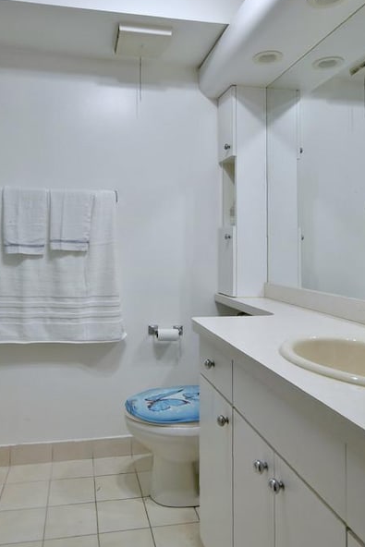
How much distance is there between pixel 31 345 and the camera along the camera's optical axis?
6.93ft

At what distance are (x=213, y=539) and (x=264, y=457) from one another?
1.76ft

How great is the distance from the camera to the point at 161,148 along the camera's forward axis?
2207mm

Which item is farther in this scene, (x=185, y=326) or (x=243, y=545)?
(x=185, y=326)

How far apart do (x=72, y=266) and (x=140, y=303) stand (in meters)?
0.43

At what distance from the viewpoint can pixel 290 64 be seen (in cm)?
180

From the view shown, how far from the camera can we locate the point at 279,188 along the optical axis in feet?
6.79

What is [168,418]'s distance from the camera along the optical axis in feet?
5.64

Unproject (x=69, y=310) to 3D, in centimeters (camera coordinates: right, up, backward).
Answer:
(-57, -18, -207)

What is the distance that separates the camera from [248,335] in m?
1.26

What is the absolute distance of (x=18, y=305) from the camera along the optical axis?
2020 millimetres

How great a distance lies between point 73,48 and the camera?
1984mm

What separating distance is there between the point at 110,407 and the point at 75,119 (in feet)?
5.04

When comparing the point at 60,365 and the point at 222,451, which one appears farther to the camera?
the point at 60,365

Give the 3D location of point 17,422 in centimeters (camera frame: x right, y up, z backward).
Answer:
(-85, -75, -212)

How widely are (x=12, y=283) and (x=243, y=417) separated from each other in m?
1.38

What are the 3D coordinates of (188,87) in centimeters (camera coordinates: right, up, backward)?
(3, 105, -223)

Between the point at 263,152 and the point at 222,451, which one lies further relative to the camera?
the point at 263,152

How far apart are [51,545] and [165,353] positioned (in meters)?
1.00

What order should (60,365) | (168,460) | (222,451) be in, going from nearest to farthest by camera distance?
(222,451) < (168,460) < (60,365)

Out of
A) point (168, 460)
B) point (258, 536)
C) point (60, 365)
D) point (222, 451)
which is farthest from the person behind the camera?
point (60, 365)

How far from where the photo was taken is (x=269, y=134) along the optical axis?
210 cm

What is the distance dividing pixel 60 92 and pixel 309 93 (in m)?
1.24
